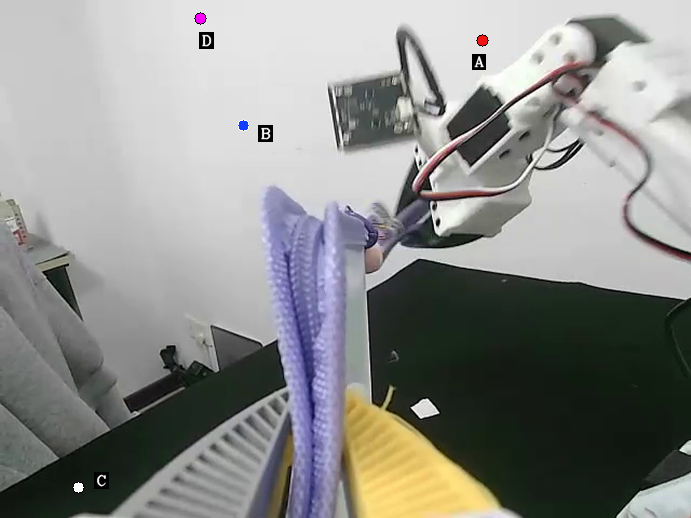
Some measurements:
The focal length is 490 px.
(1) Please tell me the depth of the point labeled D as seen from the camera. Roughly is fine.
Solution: Seen from the camera, the point labeled D lies at a depth of 122 cm.
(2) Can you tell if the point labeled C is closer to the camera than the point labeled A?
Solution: yes
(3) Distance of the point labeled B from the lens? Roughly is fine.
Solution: The range from the camera to the point labeled B is 126 cm.
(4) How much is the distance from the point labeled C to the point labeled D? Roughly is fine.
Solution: The point labeled C and the point labeled D sit about 110 cm from each other.
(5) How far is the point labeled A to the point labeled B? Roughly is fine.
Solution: Measured in 3D, the distance from the point labeled A to the point labeled B is 68 cm.
